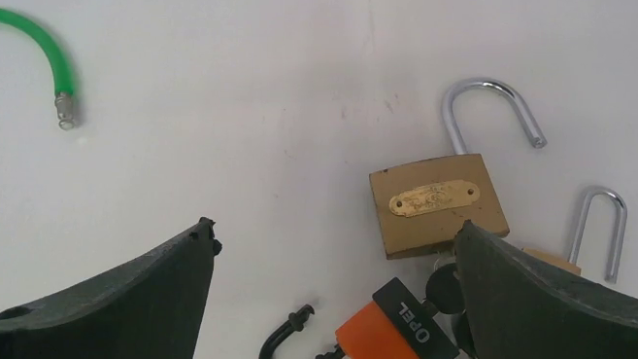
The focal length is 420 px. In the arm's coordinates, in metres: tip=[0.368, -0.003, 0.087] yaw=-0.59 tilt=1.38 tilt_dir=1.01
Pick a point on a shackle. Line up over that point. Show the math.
Shackle: at (481, 82)
Spot straight below the gripper: (357, 290)
Offset right in the image ≈ 0.087 m
Offset up in the image ≈ 0.139 m
Image right, in the arm's axes = (cos(yaw), sin(yaw)) = (cos(-0.59), sin(-0.59)) = (0.831, -0.556)
Image up, in the arm's axes = (-sin(yaw), cos(yaw)) = (0.556, 0.831)
Move = offset right × image right + offset up × image up = 0.087 × (0.831, -0.556) + 0.139 × (0.556, 0.831) = (0.150, 0.067) m
Goal = tip + move = (0.368, -0.003) + (0.150, 0.067) = (0.518, 0.064) m
Length of the move = √(0.150² + 0.067²) = 0.164 m
Lined up before moving (within 0.02 m)? 0.164 ≥ 0.02, so no
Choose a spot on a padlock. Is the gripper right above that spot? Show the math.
Padlock: at (432, 193)
Spot straight below the gripper: (357, 290)
Offset right in the image ≈ 0.043 m
Offset up in the image ≈ 0.047 m
Image right, in the arm's axes = (cos(yaw), sin(yaw)) = (cos(-0.59), sin(-0.59)) = (0.831, -0.556)
Image up, in the arm's axes = (-sin(yaw), cos(yaw)) = (0.556, 0.831)
Move = offset right × image right + offset up × image up = 0.043 × (0.831, -0.556) + 0.047 × (0.556, 0.831) = (0.062, 0.015) m
Goal = tip + move = (0.368, -0.003) + (0.062, 0.015) = (0.430, 0.012) m
Length of the move = √(0.062² + 0.015²) = 0.064 m
Lined up (within 0.02 m)? 0.064 ≥ 0.02, so no
